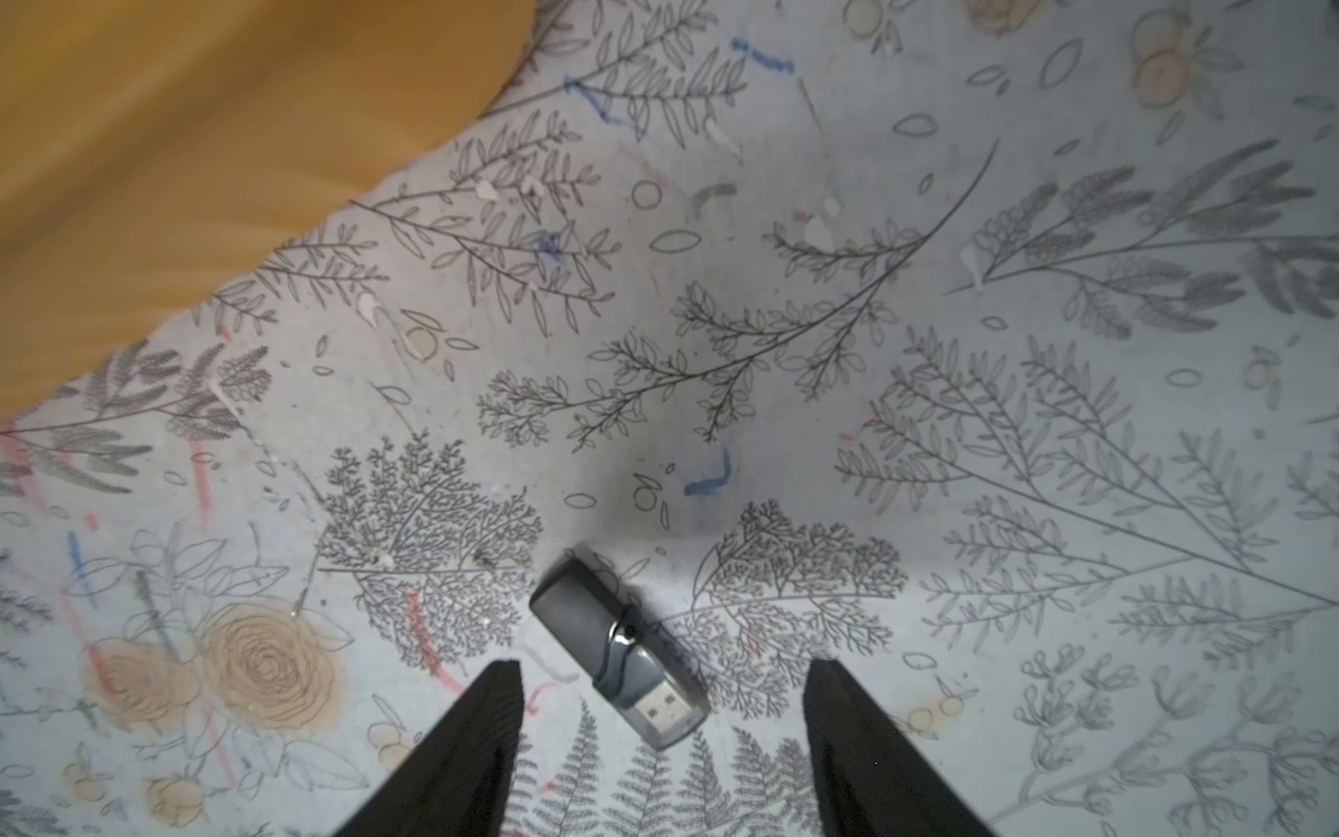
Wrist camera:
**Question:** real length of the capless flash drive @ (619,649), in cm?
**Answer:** Approximately 5.6 centimeters

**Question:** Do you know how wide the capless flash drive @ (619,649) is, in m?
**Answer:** Approximately 0.020 meters

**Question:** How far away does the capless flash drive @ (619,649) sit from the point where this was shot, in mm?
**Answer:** Approximately 119 millimeters

